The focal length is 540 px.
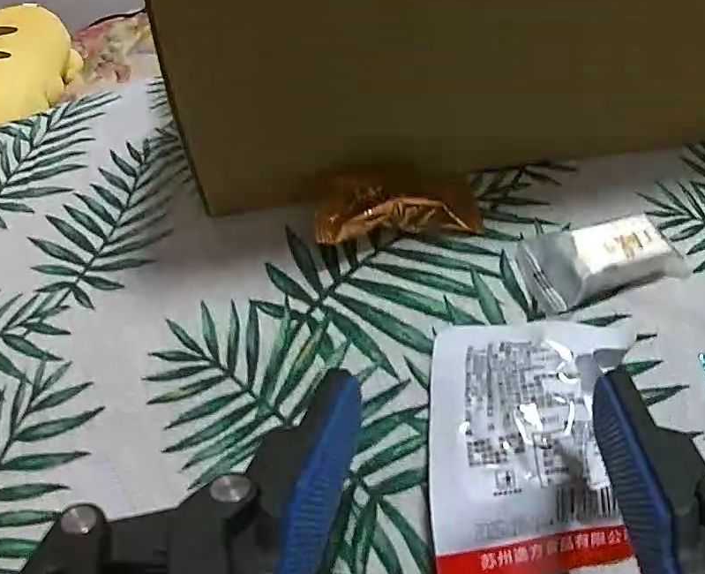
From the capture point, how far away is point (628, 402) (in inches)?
3.88

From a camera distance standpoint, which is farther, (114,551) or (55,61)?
(55,61)

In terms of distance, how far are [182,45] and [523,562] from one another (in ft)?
0.614

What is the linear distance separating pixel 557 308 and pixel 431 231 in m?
0.060

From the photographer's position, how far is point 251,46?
0.170 metres

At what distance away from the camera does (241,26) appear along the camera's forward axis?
16.3 centimetres

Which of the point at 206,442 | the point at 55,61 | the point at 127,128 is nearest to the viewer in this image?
the point at 206,442

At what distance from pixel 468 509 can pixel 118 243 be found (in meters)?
0.181

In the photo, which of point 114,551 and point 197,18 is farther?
point 197,18

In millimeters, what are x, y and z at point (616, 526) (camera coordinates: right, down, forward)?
(68, 68, 126)

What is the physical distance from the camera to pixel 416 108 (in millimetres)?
200

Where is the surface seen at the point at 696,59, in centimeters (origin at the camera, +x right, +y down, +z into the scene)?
(15.1, -10.3, 19.2)

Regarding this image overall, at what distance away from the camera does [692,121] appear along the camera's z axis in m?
0.224

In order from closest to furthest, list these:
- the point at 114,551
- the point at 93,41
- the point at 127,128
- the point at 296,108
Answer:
the point at 114,551 < the point at 296,108 < the point at 127,128 < the point at 93,41

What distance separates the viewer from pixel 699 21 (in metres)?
0.176

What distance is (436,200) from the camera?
0.693 feet

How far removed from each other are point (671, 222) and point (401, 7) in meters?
0.146

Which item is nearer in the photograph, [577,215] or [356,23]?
[356,23]

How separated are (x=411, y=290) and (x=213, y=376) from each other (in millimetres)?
77

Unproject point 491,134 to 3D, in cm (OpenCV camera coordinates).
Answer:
(5.8, -6.4, 21.7)

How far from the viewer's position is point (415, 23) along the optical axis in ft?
0.559

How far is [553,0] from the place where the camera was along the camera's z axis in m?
0.167

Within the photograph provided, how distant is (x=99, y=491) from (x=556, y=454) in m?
0.142
